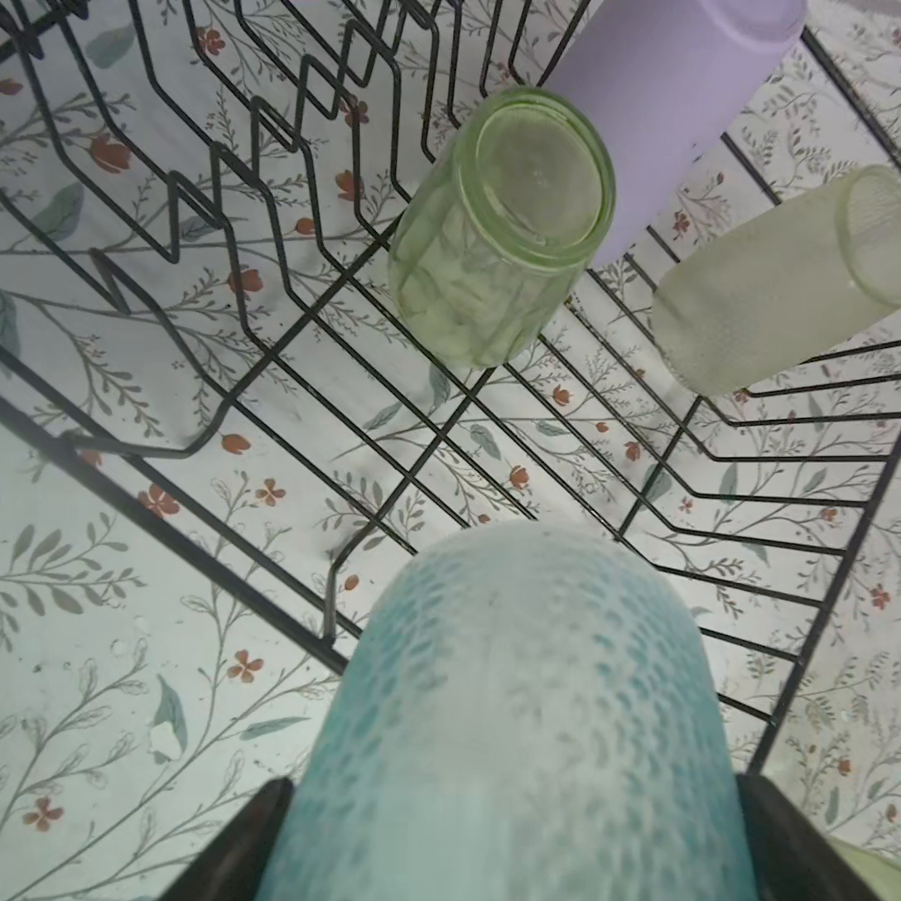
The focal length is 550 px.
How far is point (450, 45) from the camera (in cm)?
32.1
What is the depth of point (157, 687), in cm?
24.4
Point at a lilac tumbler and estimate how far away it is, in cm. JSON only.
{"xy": [664, 67], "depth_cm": 20.2}
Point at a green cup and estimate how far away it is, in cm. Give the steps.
Pixel: (504, 222)
Endpoints: (425, 178), (575, 278)
Apparent span = √((575 − 425)² + (278 − 178)²) = 180 px
Physical span ≈ 6.5 cm
Distance from the camera = focal length × physical span / apparent span = 550 × 6.5 / 180 = 19.9 cm
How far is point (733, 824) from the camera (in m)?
0.076
